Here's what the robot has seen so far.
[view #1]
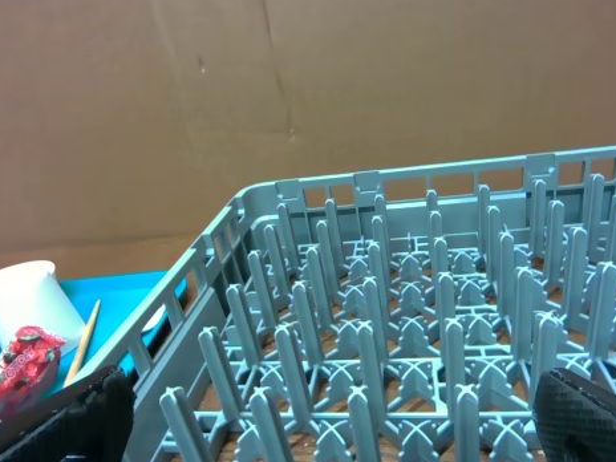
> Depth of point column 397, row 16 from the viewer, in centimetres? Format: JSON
{"result_cm": 50.5}
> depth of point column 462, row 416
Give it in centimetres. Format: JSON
{"result_cm": 20.2}
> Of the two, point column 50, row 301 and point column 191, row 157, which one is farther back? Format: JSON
{"result": "point column 191, row 157"}
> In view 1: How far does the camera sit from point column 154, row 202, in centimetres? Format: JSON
{"result_cm": 67.5}
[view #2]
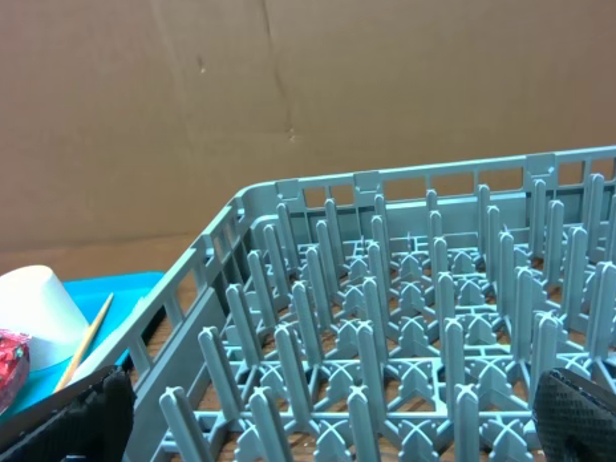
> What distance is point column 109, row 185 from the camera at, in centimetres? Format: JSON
{"result_cm": 67.6}
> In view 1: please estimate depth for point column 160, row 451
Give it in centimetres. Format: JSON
{"result_cm": 28.7}
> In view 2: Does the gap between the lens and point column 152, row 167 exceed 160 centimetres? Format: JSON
{"result": false}
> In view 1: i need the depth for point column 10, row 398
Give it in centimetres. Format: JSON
{"result_cm": 36.9}
